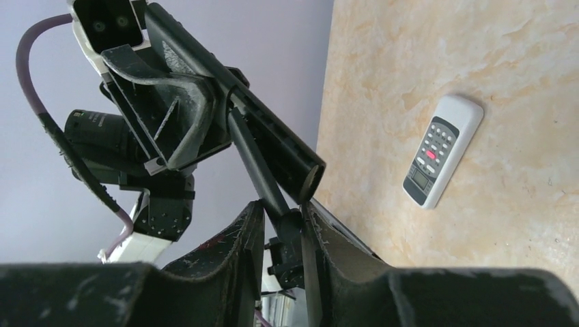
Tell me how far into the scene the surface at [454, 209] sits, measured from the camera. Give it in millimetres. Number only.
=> 329
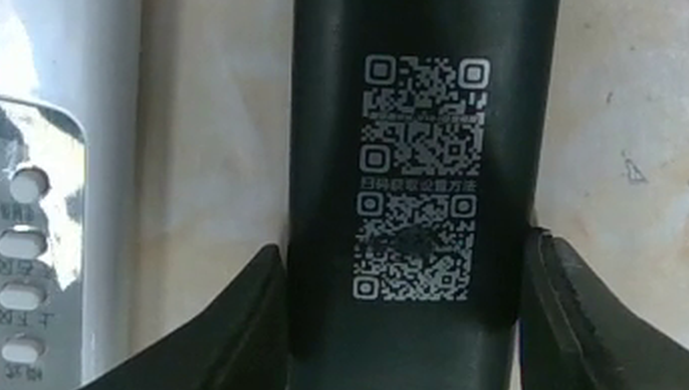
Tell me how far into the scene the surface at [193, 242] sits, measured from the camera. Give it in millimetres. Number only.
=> 155
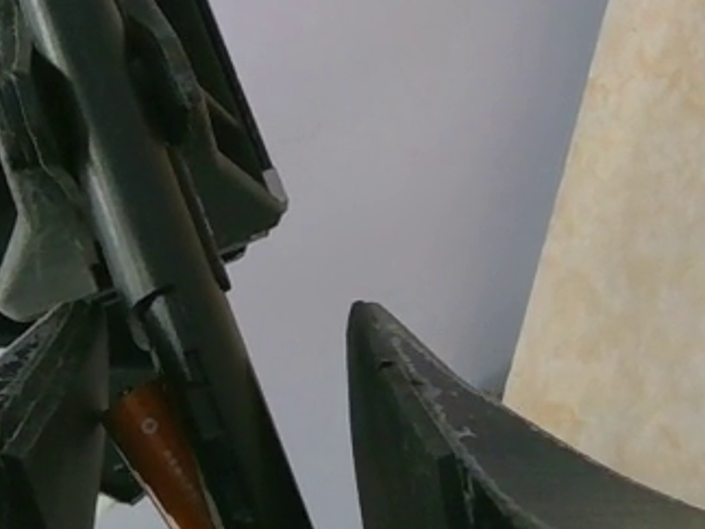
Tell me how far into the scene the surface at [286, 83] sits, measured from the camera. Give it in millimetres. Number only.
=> 725
